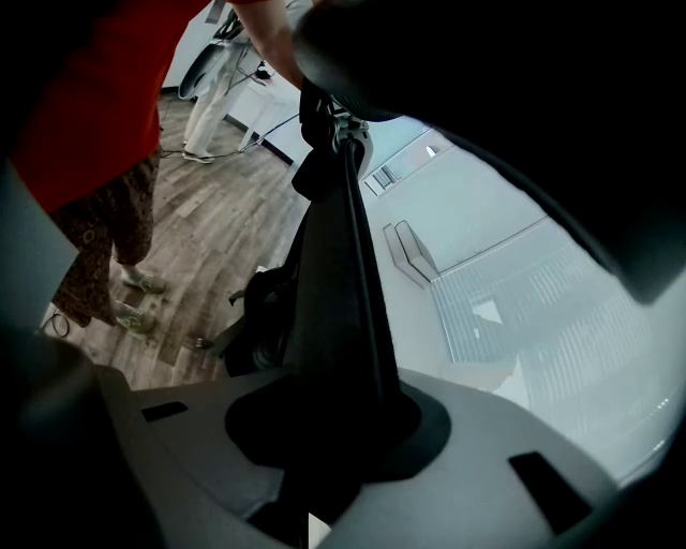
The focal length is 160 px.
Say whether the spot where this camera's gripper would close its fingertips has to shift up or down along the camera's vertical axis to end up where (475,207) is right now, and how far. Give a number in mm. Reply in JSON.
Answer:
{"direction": "up", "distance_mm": 438}

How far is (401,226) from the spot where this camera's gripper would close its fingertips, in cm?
51.4

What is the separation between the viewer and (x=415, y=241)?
1.574ft

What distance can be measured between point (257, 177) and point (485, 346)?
2258 mm

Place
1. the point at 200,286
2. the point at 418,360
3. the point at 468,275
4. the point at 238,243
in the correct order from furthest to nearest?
1. the point at 238,243
2. the point at 200,286
3. the point at 468,275
4. the point at 418,360

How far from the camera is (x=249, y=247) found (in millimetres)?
1151

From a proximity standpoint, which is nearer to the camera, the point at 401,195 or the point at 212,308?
the point at 212,308

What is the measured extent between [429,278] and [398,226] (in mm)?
228

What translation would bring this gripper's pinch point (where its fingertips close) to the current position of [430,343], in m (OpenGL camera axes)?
(0.280, -0.156, -0.339)

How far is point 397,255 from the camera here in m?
0.49

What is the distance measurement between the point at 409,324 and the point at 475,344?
1.246 ft

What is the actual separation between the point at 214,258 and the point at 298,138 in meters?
1.96

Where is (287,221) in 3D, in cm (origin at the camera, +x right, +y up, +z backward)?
(-56.0, 56.7, -158.2)

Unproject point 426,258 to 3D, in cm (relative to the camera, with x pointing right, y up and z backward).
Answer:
(26.9, 5.5, -48.3)

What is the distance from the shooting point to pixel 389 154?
2101 millimetres

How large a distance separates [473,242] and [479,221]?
5.60 inches

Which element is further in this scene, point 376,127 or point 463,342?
point 376,127

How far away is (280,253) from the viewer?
4.433ft

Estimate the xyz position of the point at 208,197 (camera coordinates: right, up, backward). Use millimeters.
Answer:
(-1079, 635, -1016)

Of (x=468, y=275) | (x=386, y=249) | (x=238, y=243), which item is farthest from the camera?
(x=238, y=243)

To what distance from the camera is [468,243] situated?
2.215 feet

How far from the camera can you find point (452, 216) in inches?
31.44

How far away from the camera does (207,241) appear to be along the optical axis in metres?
0.91

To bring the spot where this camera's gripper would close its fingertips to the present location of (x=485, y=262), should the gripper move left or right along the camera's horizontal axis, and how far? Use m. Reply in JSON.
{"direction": "right", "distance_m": 0.651}

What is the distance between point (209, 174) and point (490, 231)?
2.10 m

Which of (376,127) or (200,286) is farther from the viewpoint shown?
(376,127)

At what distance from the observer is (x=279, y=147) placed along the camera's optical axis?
1.80 m
